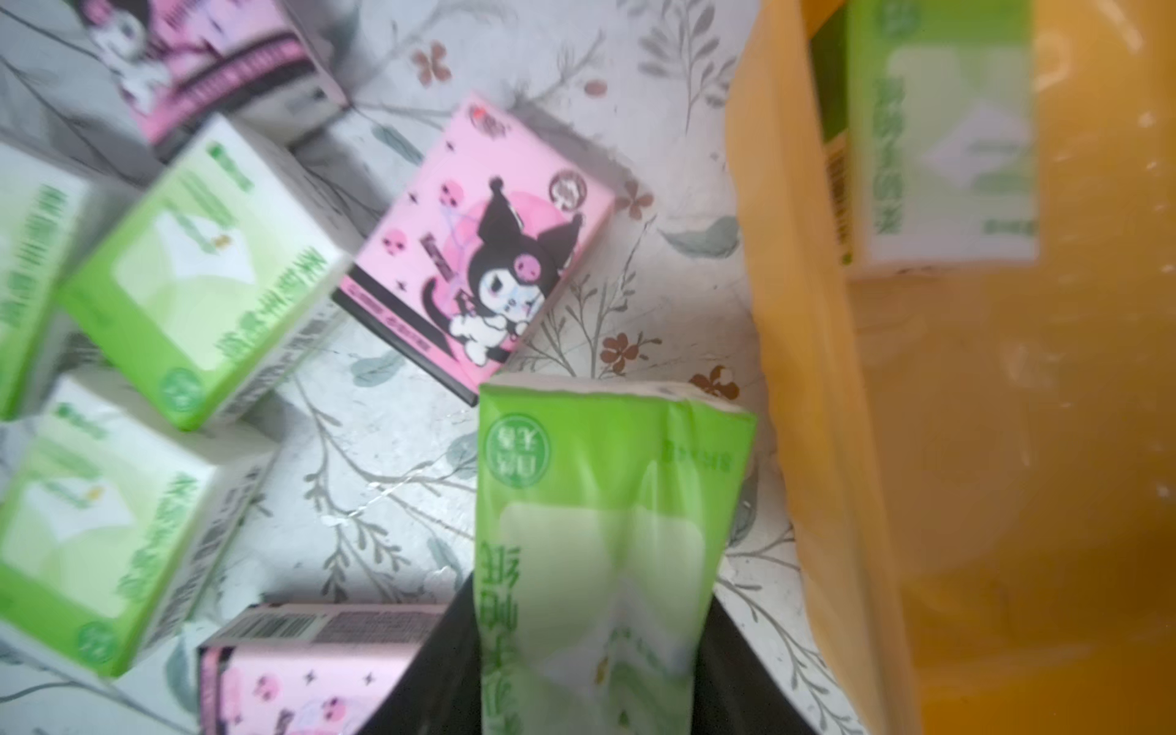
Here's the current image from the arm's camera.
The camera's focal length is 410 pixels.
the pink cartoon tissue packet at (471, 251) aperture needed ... 5 cm
